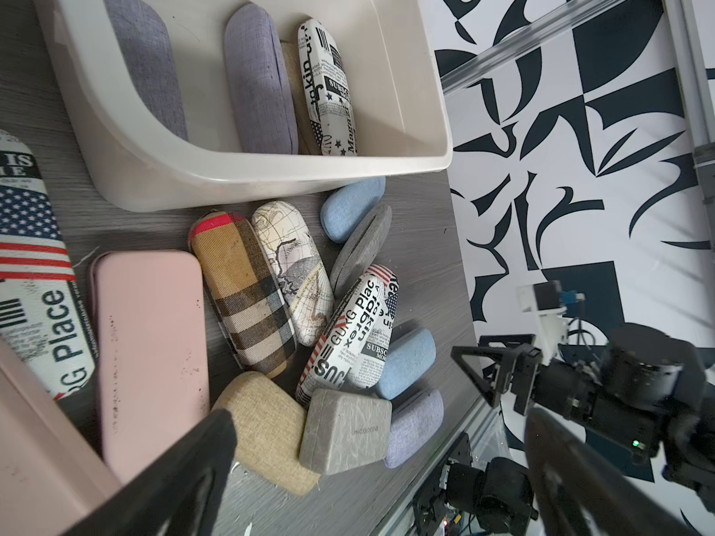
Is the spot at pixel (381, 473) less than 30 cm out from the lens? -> No.
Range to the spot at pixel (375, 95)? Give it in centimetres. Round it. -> Roughly 37 cm.
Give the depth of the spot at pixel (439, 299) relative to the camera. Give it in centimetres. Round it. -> Roughly 64 cm.
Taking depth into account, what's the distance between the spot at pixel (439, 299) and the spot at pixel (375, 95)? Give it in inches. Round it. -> Roughly 16 in.
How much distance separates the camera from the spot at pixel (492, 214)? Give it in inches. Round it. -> Roughly 30 in.
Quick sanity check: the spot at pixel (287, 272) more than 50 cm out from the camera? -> No.
